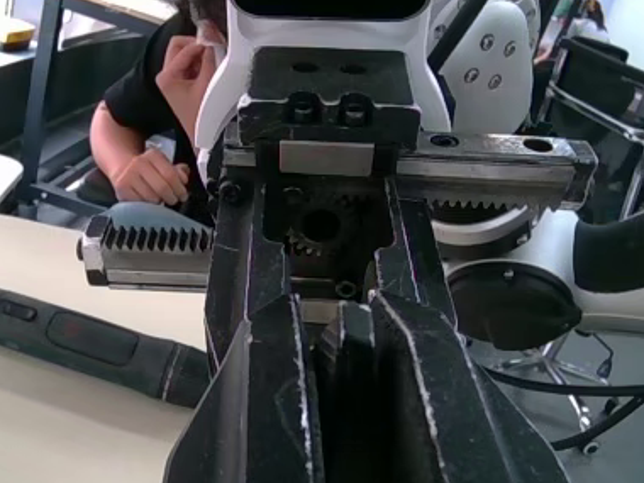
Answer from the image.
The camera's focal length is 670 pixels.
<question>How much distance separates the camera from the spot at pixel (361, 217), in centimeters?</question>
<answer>It's 14 cm away.</answer>
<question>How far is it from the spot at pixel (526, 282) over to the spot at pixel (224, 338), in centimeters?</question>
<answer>I'd say 23 cm.</answer>
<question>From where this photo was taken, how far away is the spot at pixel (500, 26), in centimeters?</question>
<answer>That's 22 cm.</answer>
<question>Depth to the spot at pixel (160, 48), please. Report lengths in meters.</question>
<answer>Close to 0.91 m.</answer>
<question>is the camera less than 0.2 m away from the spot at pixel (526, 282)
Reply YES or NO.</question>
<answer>NO</answer>
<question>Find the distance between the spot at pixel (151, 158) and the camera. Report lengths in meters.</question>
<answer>Roughly 0.86 m from the viewpoint.</answer>
